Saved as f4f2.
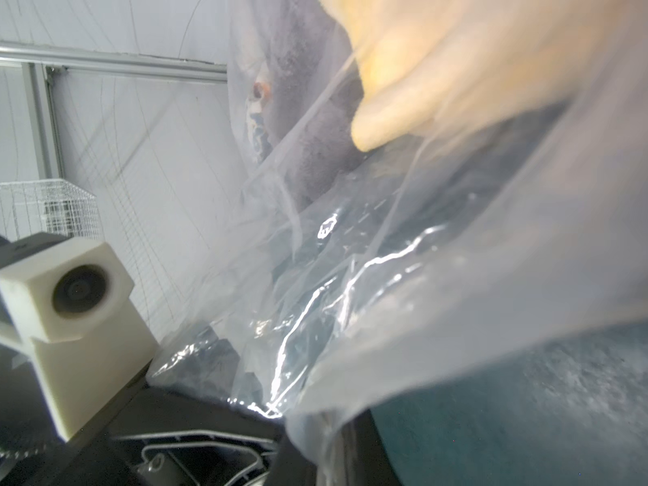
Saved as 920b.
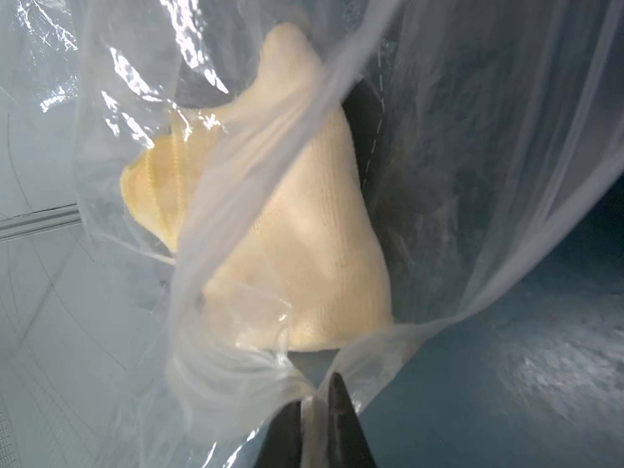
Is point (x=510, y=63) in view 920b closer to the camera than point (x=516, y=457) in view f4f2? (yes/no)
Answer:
yes
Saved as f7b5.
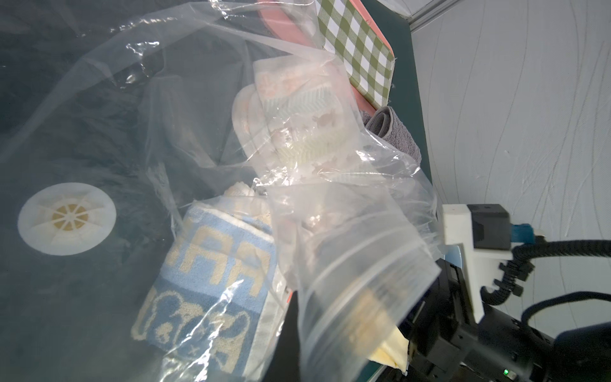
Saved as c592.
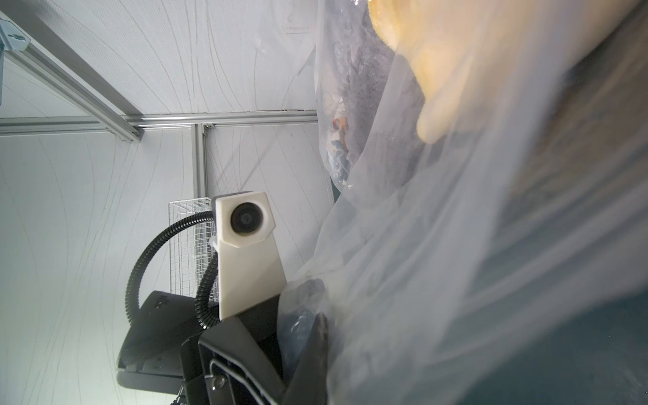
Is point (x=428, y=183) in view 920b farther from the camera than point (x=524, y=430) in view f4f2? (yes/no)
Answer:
no
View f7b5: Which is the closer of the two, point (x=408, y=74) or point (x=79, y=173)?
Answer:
point (x=79, y=173)
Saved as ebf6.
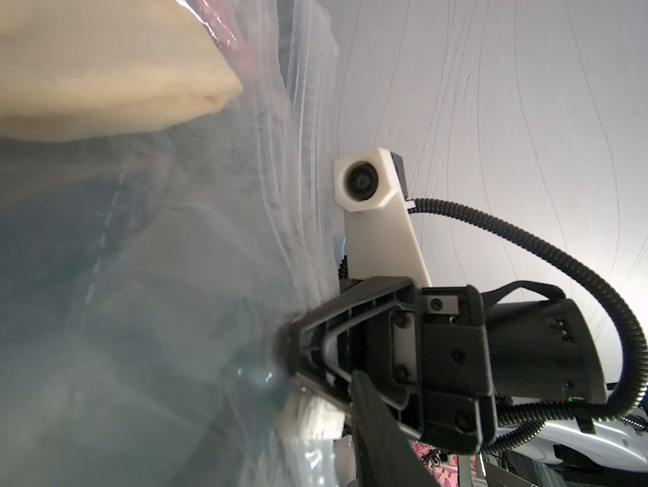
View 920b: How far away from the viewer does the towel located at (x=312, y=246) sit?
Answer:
11.8 centimetres
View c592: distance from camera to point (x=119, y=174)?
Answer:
64.2 centimetres
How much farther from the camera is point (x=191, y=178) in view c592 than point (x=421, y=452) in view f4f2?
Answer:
44.8 centimetres
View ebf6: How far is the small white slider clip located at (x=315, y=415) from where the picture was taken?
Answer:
10.2 centimetres
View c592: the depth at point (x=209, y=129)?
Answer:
70.5 centimetres
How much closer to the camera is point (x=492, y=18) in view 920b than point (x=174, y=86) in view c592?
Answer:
49.0 centimetres
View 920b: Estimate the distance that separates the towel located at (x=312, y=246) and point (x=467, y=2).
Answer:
9.4 centimetres
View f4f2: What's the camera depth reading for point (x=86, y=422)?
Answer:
10.8 centimetres
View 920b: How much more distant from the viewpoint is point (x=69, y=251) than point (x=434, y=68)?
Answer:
53.5 centimetres
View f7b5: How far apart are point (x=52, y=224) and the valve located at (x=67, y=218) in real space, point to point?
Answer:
0.8 centimetres
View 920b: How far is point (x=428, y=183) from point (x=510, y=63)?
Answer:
4.4 centimetres
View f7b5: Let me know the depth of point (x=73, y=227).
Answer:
17.2 centimetres
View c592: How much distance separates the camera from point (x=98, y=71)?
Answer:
50.6 centimetres
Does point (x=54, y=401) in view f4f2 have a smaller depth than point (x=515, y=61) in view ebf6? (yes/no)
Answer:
yes
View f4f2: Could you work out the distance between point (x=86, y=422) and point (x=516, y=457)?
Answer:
21.2 centimetres
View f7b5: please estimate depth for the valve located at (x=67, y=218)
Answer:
17.0 centimetres
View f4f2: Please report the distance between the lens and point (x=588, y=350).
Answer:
11.9 centimetres
